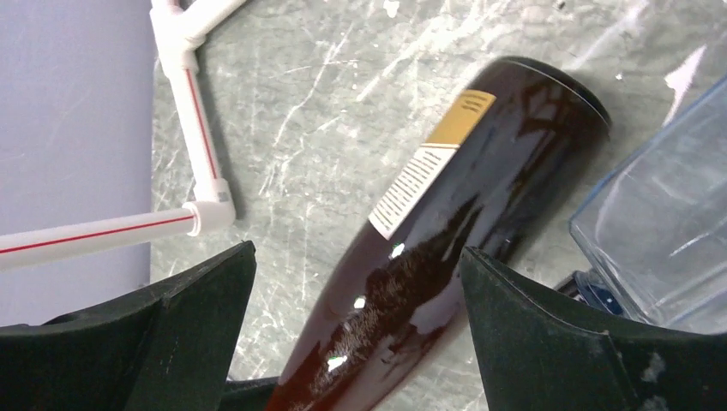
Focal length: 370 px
- gripper tip distance to the white PVC pipe at (44, 246): 0.244m
